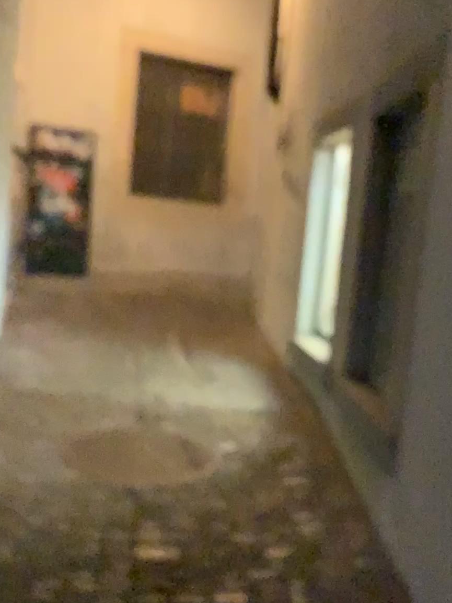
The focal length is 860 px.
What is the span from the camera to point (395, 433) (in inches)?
116

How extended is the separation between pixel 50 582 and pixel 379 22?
2757mm

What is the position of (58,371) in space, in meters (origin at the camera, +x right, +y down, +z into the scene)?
(-0.96, 0.40, 4.91)

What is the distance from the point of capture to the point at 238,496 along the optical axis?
10.9ft

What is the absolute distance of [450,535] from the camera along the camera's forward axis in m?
2.21

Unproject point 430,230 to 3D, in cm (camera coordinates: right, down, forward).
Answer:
(65, -22, 271)

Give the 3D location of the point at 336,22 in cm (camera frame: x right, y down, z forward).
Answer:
(61, -152, 478)

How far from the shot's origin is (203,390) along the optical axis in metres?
4.83

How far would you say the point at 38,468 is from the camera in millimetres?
3443

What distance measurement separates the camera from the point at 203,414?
4.40m

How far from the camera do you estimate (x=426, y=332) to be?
2.66 m

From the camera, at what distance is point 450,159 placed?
8.38 feet

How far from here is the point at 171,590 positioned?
2.53 metres
